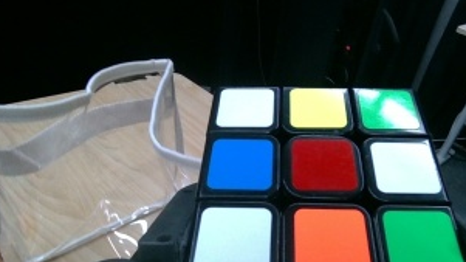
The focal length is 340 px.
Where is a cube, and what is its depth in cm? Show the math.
Pixel: (327, 188)
Opposite edges: (197, 213), (452, 213)
Span in pixels = 452 − 197 = 255 px
Real span ≈ 5.5 cm
Depth = focal length × real span / span in pixels = 340 × 5.5 / 255 = 7.3 cm
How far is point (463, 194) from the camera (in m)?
1.725
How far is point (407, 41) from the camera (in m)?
2.005
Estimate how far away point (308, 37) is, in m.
1.640
